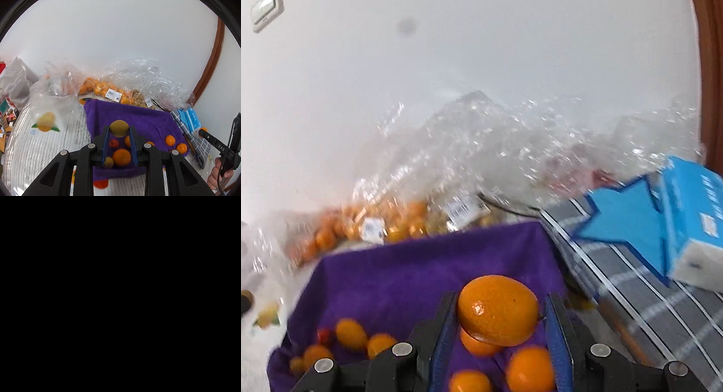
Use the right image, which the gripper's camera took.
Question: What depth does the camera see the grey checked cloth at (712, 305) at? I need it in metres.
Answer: The grey checked cloth at (712, 305) sits about 0.163 m away.

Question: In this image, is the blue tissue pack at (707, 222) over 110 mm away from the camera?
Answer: Yes.

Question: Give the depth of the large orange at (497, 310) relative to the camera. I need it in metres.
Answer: 0.094 m.

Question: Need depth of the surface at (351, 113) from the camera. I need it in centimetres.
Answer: Approximately 42.3 cm.

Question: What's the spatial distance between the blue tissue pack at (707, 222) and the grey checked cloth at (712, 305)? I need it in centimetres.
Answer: About 8.1 cm.

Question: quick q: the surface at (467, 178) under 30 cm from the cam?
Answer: No.

